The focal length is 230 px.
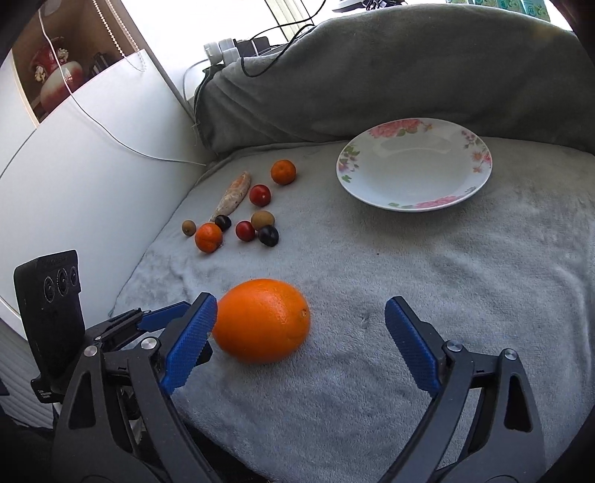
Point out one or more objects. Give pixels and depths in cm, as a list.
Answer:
- pale grey fleece blanket [428,260]: 16.4 cm
- big orange [262,320]: 13.5 cm
- gray blanket [446,297]: 13.8 cm

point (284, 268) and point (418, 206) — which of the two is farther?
point (284, 268)

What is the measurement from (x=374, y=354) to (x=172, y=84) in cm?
62.7

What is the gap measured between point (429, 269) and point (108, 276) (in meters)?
0.524

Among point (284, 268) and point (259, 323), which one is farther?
point (284, 268)

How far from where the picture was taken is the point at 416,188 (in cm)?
21.2

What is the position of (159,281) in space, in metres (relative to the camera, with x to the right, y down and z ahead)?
(-0.219, 0.073, 0.307)

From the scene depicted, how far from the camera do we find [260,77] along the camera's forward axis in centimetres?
28.8

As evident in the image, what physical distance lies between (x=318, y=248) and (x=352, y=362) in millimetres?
118

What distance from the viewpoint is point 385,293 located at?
0.536ft

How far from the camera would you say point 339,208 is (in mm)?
250

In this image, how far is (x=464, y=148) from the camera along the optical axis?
19.8 centimetres

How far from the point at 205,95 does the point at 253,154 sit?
0.571ft

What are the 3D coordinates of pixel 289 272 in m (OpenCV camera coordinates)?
(-0.009, 0.037, 0.220)

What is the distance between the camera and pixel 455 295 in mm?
135

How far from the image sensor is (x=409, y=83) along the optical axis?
22.5 centimetres

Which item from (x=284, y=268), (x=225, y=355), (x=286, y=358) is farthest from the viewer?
(x=284, y=268)

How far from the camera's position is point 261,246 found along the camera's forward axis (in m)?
0.265
